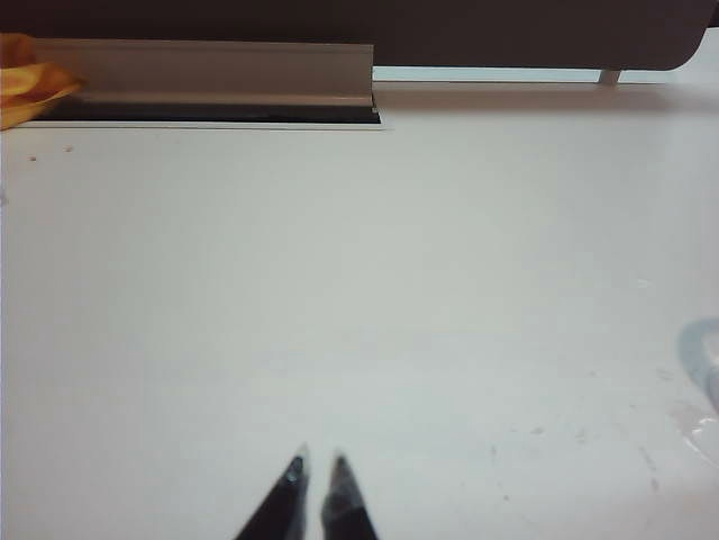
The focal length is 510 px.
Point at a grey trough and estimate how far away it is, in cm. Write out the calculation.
Location: (212, 72)
Edge pixels: (84, 80), (371, 83)
Span in the image = √((371 − 84)² + (83 − 80)²) = 287 px
Real span ≈ 32.7 cm
Distance from the camera = focal length × real span ÷ span in the image = 510 × 32.7 ÷ 287 = 58.1 cm
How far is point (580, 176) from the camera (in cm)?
45.4
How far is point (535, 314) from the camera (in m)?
0.306
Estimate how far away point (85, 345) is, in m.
0.273
